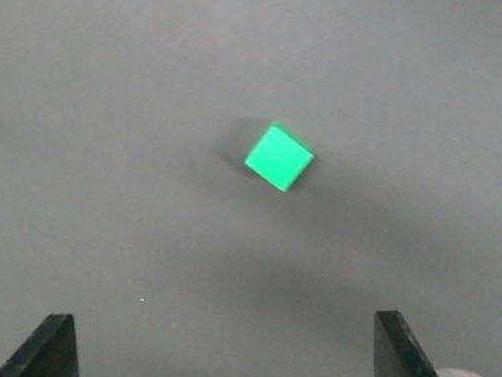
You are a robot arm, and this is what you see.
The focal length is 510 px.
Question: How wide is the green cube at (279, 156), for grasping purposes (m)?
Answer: 0.038 metres

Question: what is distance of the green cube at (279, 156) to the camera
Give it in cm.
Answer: 38.1 centimetres

